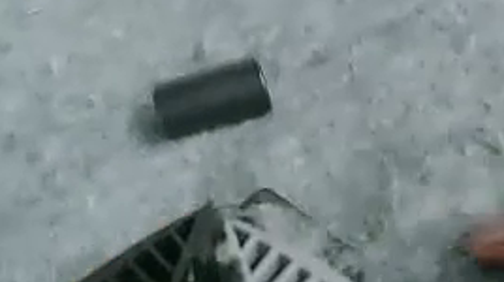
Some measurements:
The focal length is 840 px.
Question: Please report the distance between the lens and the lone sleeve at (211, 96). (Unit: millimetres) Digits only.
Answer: 255

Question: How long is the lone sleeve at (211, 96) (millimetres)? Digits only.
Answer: 34

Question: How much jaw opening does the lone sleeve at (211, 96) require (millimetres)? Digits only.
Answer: 18

